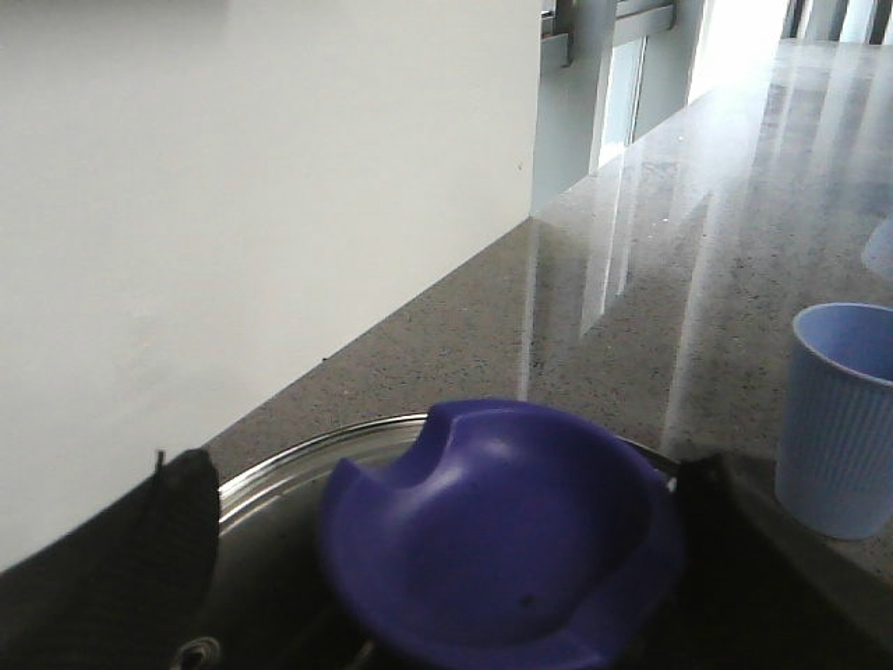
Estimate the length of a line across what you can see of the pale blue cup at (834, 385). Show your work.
Actual size ≈ 12.3 cm
Opposite edges: (834, 303), (834, 536)
Size in pixels = 536 − 303 = 233 px
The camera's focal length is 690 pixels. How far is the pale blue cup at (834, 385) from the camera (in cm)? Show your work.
Depth = focal length × actual size / size in pixels = 690 × 12.3 / 233 = 36.4 cm
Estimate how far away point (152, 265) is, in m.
0.35
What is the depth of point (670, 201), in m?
0.79
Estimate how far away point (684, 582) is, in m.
0.11
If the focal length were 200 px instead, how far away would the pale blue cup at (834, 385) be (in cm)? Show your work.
Depth = focal length × actual size / size in pixels = 200 × 12.3 / 233 = 10.6 cm
